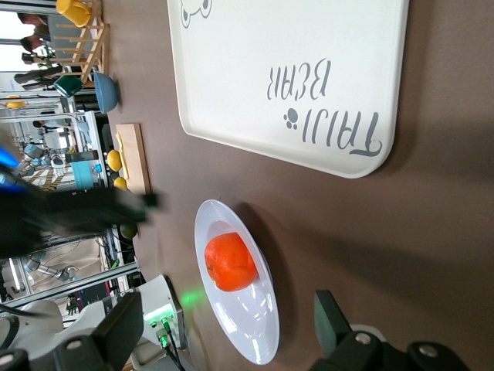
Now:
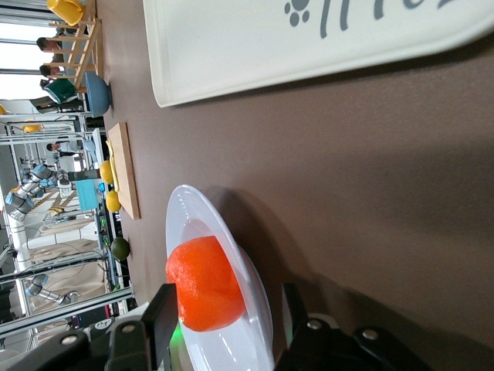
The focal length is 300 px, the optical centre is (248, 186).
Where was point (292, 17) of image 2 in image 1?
[288, 123]
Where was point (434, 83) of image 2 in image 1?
[349, 181]
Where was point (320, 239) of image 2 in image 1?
[301, 239]
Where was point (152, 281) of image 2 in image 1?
[165, 257]
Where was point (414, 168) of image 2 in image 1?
[342, 213]
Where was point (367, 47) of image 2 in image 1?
[323, 156]
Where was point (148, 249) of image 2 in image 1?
[162, 231]
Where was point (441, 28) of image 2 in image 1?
[349, 163]
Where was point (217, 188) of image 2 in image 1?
[234, 199]
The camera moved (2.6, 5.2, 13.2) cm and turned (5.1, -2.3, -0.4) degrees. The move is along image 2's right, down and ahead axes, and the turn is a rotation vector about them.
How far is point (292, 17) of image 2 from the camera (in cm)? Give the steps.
Same point in image 1: (288, 123)
Lens distortion: small
With the camera's turn undone = (288, 123) rotated by (-5.1, 2.3, 0.4) degrees = (300, 150)
Parallax in y = 150 - 17 = 133 px
Pixels from centre = 150 - 186 = -36 px
Depth = (focal length * move down - pixels from centre * move ahead) / parallax = (300 * 5.2 - (-36) * 13.2) / 133 = (1560 - (-475.2)) / 133 = 2035.2 / 133 = 15.3 cm
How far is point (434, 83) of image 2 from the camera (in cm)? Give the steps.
Same point in image 1: (349, 181)
Lens distortion: small
With the camera's turn undone = (349, 181) rotated by (-5.1, 2.3, 0.4) degrees = (363, 209)
Parallax in y = 209 - 83 = 126 px
Pixels from centre = 209 - 186 = 23 px
Depth = (focal length * move down - pixels from centre * move ahead) / parallax = (300 * 5.2 - 23 * 13.2) / 126 = (1560 - 303.6) / 126 = 1256.4 / 126 = 10.0 cm
